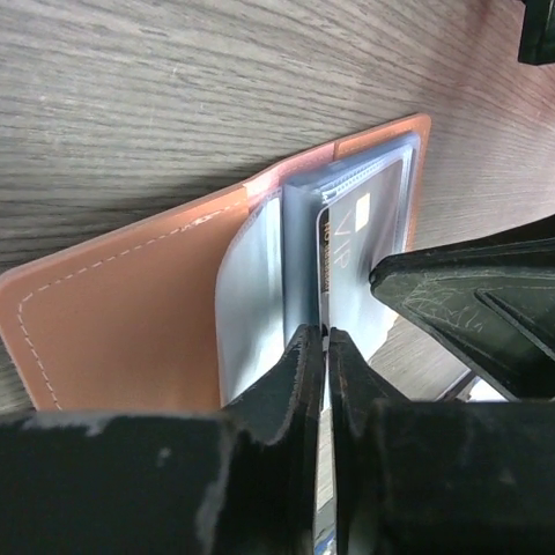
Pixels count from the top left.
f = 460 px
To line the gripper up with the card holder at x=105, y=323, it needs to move 4.8 centimetres to the left.
